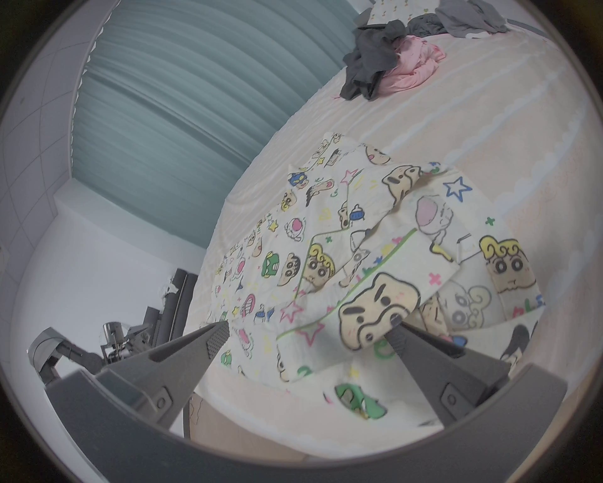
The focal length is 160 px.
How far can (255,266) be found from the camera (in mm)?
323

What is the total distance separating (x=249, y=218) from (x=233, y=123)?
1.261m

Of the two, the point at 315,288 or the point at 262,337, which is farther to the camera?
the point at 262,337

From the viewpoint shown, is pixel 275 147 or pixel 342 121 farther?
pixel 275 147

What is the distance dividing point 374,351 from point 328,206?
0.181m

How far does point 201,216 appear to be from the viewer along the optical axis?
6.290 ft

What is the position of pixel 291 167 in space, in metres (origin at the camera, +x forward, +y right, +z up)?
(0.347, -0.022, 0.167)

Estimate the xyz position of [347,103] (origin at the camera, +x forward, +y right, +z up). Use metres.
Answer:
(0.372, 0.133, 0.399)

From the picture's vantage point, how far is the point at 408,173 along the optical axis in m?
0.128

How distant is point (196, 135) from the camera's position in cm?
119.5

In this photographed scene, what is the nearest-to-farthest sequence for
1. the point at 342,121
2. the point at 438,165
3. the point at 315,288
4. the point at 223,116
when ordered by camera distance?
the point at 438,165, the point at 315,288, the point at 342,121, the point at 223,116

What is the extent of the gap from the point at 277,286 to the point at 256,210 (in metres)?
0.337

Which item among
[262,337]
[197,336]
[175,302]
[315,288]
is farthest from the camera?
[175,302]

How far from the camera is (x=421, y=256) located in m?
0.094

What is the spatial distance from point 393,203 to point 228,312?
368mm

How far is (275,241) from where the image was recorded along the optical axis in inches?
11.76

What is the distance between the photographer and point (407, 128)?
17.8 centimetres

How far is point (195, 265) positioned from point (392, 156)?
8.607 ft

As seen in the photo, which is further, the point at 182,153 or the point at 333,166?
the point at 182,153

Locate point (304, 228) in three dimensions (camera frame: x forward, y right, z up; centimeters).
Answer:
(25.0, 0.5, 2.0)

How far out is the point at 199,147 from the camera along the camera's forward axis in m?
1.286

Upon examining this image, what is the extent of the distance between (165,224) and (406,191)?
2.704 m

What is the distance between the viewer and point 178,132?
3.663 ft
